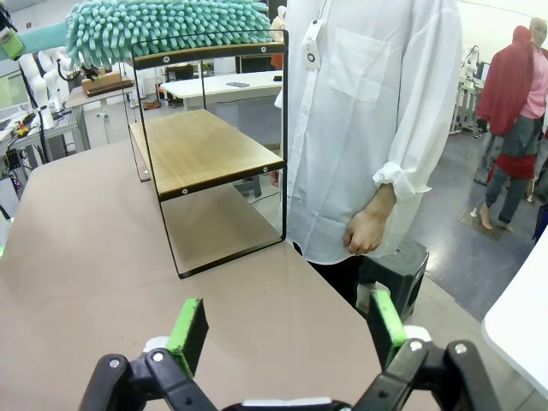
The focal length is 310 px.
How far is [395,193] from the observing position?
0.547m

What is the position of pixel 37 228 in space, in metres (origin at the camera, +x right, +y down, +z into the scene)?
(-0.584, 0.035, 0.598)

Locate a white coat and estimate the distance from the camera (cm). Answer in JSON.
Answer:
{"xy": [369, 111], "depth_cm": 52.4}

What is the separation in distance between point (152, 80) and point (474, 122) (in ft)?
18.991

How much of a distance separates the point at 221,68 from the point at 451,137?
3.948 m

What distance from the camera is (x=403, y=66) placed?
469 millimetres

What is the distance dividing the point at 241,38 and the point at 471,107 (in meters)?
4.608

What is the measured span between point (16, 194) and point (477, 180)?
4.146 meters

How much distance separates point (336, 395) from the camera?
1.068ft

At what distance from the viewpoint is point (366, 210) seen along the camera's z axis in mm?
598

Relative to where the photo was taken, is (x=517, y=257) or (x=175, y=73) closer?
(x=517, y=257)

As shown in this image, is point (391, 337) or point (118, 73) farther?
point (118, 73)

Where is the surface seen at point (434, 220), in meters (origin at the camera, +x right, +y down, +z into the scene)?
(1.153, 0.047, 2.027)

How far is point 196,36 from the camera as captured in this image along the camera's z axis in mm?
339

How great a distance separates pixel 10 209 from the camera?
188.7 cm

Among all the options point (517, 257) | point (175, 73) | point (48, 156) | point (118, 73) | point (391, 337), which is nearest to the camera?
point (391, 337)

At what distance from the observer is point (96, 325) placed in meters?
0.398

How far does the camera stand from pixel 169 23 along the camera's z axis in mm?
319
